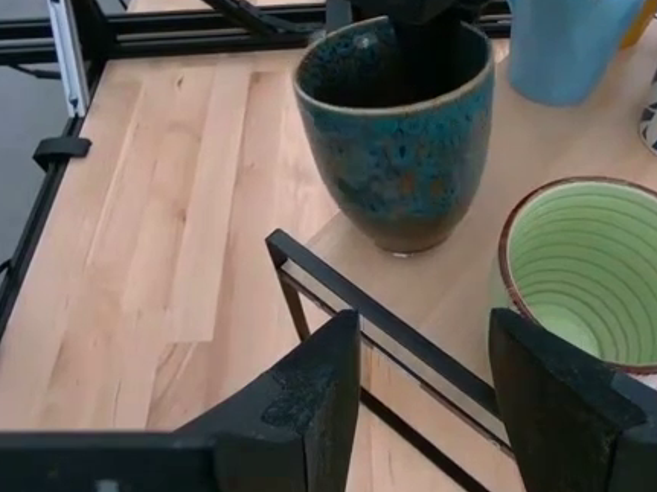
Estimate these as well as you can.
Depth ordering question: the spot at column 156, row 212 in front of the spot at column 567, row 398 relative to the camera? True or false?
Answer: False.
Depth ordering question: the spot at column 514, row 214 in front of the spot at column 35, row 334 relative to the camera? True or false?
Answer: True.
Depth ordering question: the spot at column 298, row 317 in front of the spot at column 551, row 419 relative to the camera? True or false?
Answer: False.
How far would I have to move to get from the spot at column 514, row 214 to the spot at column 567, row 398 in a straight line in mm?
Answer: 139 mm.
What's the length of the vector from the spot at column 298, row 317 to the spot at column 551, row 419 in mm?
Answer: 319 mm.
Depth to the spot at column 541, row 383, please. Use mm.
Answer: 75 mm.
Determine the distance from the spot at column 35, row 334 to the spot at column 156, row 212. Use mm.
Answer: 158 mm.
